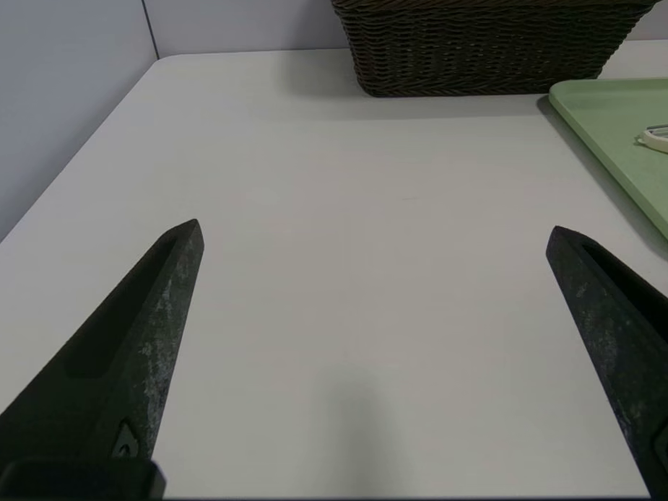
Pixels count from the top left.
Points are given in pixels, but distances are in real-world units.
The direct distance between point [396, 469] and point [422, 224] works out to 16.1 cm.
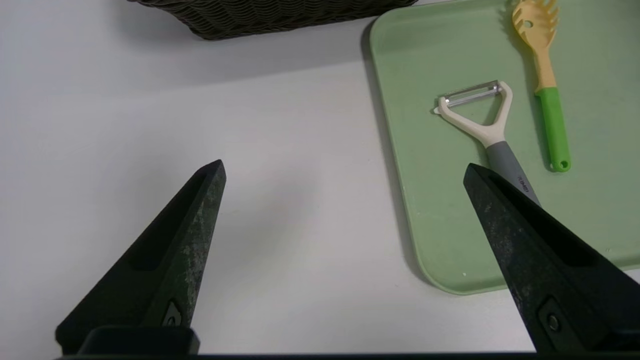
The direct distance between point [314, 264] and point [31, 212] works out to 26.2 cm.
